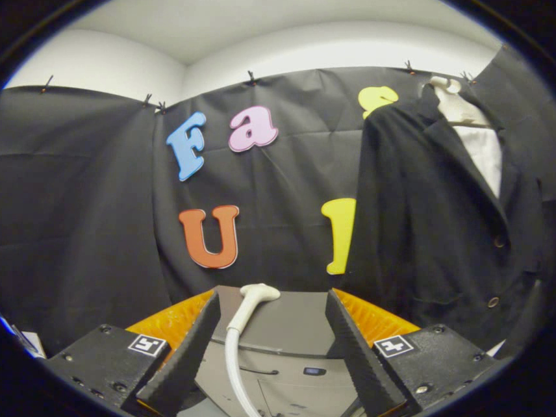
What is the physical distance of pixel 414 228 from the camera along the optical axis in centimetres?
25.9

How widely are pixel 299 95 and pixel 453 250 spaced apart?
33.27 inches

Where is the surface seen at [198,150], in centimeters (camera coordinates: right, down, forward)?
(-35.7, -30.0, 86.0)

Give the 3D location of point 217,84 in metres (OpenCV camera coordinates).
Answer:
(-0.416, -0.992, 1.158)

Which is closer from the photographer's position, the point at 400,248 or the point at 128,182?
the point at 400,248

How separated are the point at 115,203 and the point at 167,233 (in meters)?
0.290

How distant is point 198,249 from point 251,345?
64.1 centimetres

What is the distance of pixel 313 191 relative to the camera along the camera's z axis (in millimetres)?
751

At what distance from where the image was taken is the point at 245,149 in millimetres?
814

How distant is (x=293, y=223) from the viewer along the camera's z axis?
770 mm

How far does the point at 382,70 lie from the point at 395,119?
29.99 inches

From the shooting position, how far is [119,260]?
2.099 ft

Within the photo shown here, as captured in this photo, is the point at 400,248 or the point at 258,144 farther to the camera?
the point at 258,144

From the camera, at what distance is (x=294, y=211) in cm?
76.3

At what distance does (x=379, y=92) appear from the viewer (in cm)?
67.0

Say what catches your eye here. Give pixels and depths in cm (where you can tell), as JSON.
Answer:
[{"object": "white shirt", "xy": [486, 152]}, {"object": "dark jacket", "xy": [427, 234], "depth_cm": 24.4}, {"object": "hanger", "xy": [456, 108]}]

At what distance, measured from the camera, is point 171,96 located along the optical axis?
112.7 cm

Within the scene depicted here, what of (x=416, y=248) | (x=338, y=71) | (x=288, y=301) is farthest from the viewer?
(x=338, y=71)
